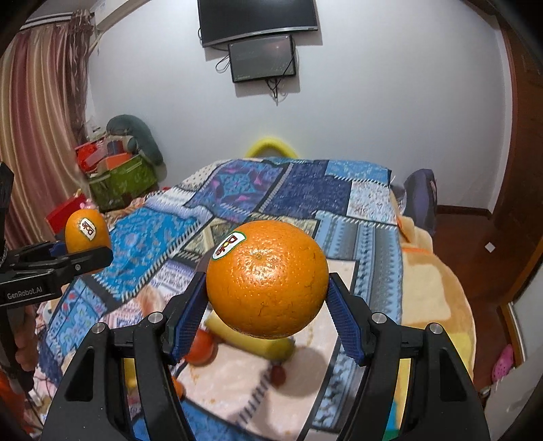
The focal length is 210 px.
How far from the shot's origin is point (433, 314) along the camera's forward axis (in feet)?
0.72

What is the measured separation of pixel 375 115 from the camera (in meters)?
1.06

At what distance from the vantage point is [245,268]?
0.09 metres

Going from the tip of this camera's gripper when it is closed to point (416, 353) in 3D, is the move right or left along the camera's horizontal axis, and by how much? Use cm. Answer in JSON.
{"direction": "right", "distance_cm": 5.7}

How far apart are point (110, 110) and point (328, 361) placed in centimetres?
222.0

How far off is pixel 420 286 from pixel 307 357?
215 millimetres

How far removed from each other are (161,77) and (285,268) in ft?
5.63

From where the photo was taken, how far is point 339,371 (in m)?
0.20

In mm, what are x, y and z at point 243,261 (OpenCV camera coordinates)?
(-10, 16, 93)

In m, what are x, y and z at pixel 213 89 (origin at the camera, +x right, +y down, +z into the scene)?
(-0.345, -0.913, 1.168)

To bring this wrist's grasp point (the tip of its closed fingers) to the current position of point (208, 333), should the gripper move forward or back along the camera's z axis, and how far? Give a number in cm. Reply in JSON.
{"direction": "forward", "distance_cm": 10.1}

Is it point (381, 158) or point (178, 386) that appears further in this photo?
point (381, 158)

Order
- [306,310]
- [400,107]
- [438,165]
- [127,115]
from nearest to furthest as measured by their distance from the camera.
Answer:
1. [306,310]
2. [400,107]
3. [438,165]
4. [127,115]

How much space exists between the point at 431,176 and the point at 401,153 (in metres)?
0.27

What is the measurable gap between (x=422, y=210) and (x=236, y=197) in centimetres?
119.0

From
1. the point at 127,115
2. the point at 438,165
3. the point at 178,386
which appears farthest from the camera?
the point at 127,115

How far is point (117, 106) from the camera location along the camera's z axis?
1.29 meters

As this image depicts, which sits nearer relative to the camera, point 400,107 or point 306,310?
point 306,310

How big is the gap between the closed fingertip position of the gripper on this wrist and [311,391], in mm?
171

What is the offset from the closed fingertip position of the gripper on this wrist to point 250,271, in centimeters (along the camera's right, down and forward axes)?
(-0.7, -1.6, -3.9)

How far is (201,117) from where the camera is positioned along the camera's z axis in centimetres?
129.8

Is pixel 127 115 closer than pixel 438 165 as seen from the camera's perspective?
No

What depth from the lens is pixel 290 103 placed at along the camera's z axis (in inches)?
45.36

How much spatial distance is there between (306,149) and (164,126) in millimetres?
1086

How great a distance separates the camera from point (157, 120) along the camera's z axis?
1.34m

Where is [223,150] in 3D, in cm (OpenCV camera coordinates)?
(-29.4, -53.5, 141.8)

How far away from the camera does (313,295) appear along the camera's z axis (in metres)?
0.09
